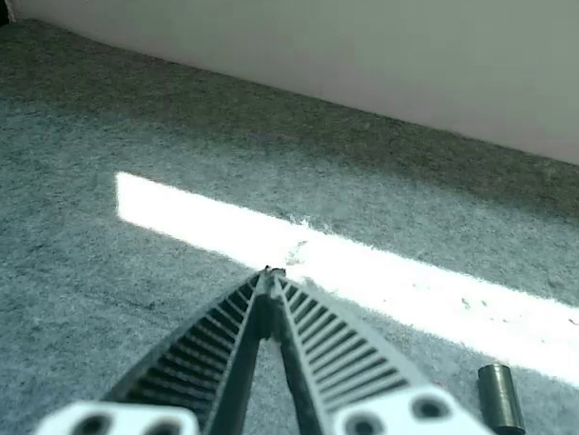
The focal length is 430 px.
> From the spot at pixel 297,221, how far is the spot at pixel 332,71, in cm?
Measured in 3D, the distance from the spot at pixel 297,221 to the spot at pixel 332,71 is 19.6 cm.
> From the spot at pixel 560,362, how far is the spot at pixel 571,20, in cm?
Measured in 3D, the distance from the spot at pixel 560,362 to the spot at pixel 571,20 is 27.5 cm.
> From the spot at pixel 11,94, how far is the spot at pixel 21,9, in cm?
Measured in 3D, the distance from the spot at pixel 11,94 to the spot at pixel 21,9 is 18.0 cm.
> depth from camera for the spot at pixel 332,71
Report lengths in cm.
The spot at pixel 332,71 appears at a camera distance of 44.0 cm.
